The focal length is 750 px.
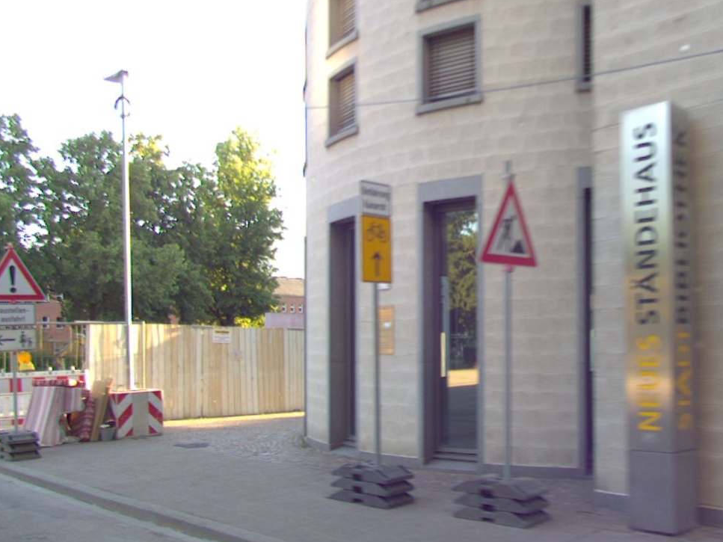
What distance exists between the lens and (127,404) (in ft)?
41.8

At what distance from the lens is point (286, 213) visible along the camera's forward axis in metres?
73.5

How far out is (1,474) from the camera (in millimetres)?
10279

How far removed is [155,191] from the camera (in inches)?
2495

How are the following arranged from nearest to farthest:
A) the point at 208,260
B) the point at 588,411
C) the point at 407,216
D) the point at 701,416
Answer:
1. the point at 701,416
2. the point at 407,216
3. the point at 588,411
4. the point at 208,260

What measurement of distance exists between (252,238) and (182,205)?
9.84m

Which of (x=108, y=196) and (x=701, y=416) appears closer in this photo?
(x=701, y=416)

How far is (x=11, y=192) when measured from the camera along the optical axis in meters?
48.1

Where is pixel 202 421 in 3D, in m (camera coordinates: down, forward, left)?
(3.23, 16.71, 3.43)

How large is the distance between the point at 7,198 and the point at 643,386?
149 feet

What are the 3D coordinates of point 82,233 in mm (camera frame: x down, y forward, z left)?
(-2223, 51123, 17806)

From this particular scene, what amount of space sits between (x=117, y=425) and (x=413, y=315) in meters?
6.22

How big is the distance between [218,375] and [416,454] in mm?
9406

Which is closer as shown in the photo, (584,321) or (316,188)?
(584,321)

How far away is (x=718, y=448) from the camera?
5.57m

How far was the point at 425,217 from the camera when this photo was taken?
29.3ft

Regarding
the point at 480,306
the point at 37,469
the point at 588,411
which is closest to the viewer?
the point at 588,411

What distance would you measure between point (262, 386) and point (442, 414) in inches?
381

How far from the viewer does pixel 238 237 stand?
7393 centimetres

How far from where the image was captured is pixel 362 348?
951 cm

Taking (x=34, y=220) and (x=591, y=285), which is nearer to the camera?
(x=591, y=285)

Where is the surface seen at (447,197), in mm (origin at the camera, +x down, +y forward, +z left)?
(-821, 8666, -1006)

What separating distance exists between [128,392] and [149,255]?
38876mm
